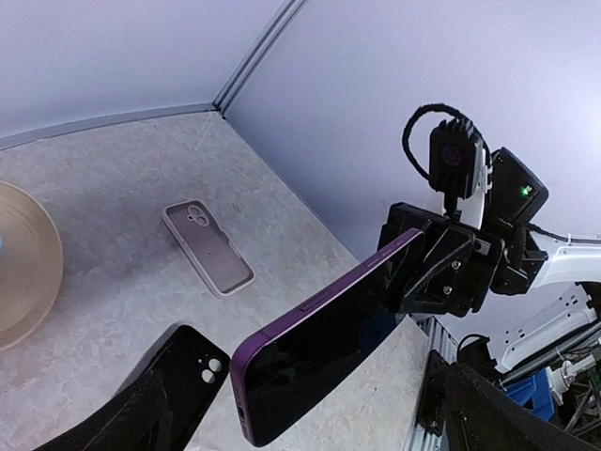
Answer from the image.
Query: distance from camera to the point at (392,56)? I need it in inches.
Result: 23.2 in
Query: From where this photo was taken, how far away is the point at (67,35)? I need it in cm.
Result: 29.9 cm
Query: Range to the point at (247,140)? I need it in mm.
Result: 796 mm
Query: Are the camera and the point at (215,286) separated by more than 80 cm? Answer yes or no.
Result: no
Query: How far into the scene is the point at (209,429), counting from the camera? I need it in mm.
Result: 292 mm
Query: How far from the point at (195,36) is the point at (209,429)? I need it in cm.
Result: 59.8 cm
